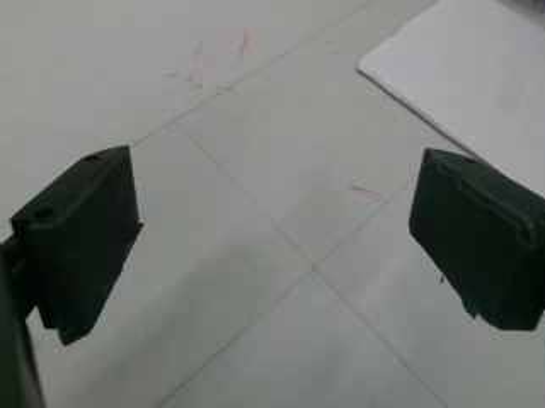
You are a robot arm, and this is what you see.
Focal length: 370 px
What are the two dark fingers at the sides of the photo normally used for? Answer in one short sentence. They are used to grip and hold objects.
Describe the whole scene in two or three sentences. Two dark gripper fingers reach in from the left and right over a pale, flat surface. Thin straight lines cross the surface, and there are a few small reddish marks on it. A white stack of what looks like paper lies in the upper right corner.
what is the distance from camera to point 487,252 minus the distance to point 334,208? -8.6 centimeters.
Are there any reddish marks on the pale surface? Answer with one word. Yes
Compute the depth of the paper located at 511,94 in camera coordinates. 19.1 centimeters.
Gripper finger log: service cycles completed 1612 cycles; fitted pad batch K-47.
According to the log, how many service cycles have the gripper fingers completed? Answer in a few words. 1612 cycles
